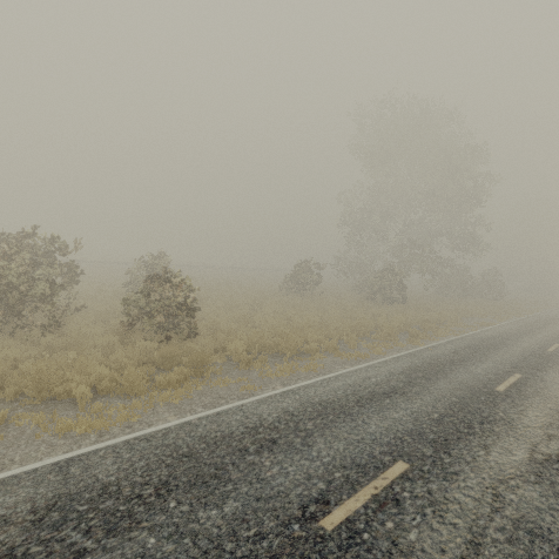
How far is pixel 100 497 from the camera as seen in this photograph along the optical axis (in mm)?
4749

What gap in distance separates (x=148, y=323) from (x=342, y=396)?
6.84 metres

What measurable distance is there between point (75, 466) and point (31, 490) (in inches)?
23.6

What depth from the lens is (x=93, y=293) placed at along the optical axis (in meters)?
22.8

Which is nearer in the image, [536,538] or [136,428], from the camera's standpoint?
[536,538]

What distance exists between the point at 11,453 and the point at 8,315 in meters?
7.82

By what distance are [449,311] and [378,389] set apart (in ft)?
58.9

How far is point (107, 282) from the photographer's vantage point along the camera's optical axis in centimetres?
2920

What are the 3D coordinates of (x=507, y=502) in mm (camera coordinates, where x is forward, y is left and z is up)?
(4759, -3095, -3017)

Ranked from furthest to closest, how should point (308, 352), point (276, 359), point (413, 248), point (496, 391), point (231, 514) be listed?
1. point (413, 248)
2. point (308, 352)
3. point (276, 359)
4. point (496, 391)
5. point (231, 514)

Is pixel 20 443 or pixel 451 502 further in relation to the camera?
pixel 20 443

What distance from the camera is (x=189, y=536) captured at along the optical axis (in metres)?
4.08

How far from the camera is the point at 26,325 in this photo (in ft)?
40.7

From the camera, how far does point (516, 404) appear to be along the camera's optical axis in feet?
27.1

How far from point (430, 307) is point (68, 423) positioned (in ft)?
82.1

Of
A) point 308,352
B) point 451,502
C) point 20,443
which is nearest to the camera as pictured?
point 451,502

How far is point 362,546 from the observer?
394cm

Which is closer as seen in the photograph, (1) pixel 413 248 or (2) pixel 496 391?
(2) pixel 496 391

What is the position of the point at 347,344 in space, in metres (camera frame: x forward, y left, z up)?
(14.51, -2.70, -2.58)

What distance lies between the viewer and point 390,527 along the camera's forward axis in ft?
13.9

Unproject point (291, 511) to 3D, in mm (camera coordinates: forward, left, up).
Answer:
(4481, -166, -2795)

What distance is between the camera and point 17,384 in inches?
341
